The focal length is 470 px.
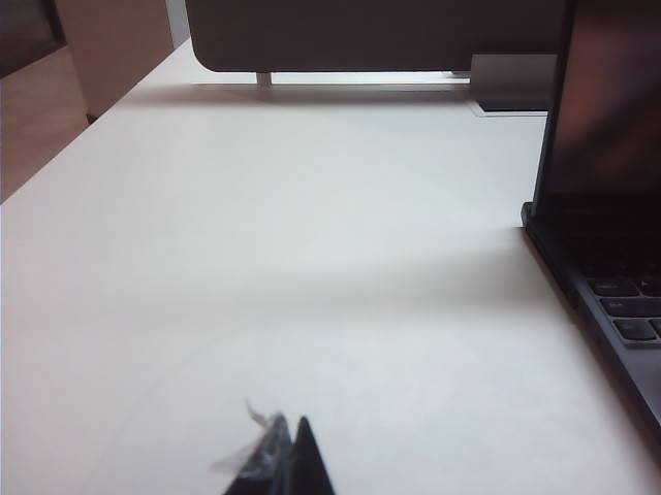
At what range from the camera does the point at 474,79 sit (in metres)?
0.705

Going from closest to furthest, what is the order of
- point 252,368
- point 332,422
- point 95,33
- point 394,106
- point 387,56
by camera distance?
point 332,422
point 252,368
point 394,106
point 387,56
point 95,33

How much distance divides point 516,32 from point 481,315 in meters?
0.551

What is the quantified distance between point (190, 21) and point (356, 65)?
248 millimetres

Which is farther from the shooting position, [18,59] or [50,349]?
[18,59]

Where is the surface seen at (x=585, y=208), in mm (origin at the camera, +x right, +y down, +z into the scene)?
(191, -31, 367)

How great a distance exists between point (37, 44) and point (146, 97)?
366.8 cm

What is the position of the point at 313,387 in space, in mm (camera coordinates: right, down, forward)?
(-15, 78, 265)

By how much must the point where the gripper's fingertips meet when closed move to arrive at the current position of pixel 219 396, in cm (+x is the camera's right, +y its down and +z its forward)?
(-5.7, 4.4, 16.5)

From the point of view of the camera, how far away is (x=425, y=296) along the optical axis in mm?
328

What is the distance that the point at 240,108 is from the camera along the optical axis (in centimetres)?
65.7

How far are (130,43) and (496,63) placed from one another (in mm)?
1915

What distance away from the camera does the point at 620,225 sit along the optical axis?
36.1 cm

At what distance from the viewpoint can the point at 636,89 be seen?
33.1 cm

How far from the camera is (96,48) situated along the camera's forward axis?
6.967ft

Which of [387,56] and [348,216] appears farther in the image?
[387,56]

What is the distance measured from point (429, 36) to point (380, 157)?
284 millimetres

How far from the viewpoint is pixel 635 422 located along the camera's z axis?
244mm

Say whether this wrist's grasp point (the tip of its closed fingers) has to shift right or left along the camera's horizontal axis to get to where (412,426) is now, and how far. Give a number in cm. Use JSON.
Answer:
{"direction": "right", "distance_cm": 4.7}

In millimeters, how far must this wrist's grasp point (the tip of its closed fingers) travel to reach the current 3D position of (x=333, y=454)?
150

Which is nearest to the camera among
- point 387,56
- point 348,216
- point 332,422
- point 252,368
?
point 332,422

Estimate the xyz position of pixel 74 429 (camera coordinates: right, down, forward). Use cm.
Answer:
(-13.7, 9.4, 24.3)

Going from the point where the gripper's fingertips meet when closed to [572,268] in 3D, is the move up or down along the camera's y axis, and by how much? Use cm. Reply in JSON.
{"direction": "up", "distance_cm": 2.4}

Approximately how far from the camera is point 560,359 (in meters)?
0.280

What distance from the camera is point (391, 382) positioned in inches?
10.51

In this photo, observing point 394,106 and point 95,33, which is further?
point 95,33

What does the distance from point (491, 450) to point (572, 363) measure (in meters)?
0.083
